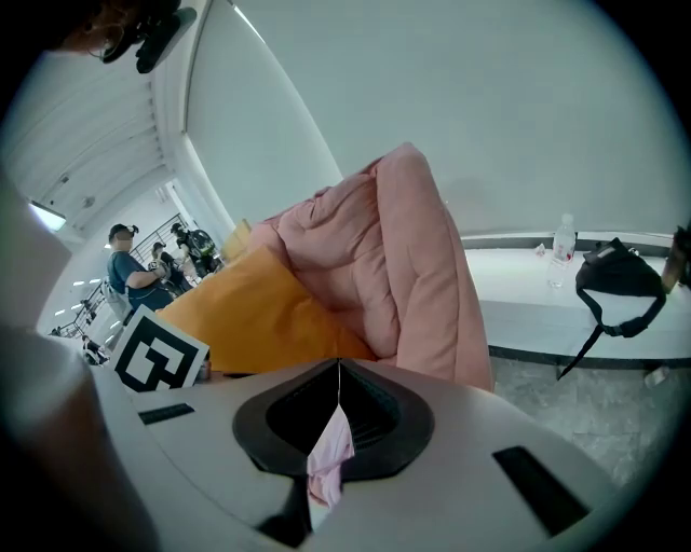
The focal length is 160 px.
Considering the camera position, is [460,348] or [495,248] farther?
[495,248]

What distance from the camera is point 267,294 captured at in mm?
384

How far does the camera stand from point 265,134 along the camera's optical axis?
67.0 centimetres

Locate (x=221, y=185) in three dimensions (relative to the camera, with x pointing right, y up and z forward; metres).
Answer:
(-1.238, 0.919, 1.294)

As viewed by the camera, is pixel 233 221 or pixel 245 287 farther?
pixel 233 221

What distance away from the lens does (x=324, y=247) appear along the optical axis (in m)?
0.48

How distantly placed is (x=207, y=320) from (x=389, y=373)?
0.39 m

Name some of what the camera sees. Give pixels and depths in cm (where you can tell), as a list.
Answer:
- seat (400, 249): 31.1 cm
- bottle (560, 237)

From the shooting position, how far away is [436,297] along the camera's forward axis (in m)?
0.22

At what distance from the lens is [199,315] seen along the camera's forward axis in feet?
0.96

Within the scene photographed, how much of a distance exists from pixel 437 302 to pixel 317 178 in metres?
0.76

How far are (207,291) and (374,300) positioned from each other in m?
0.43

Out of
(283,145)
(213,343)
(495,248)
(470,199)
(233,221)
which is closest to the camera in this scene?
(213,343)

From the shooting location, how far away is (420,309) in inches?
9.39

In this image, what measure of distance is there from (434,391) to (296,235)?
20.84 inches

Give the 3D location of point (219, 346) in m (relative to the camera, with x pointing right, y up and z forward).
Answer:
(-0.266, -0.150, 0.283)

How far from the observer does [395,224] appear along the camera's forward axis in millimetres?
320

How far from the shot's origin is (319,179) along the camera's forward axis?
2.333ft
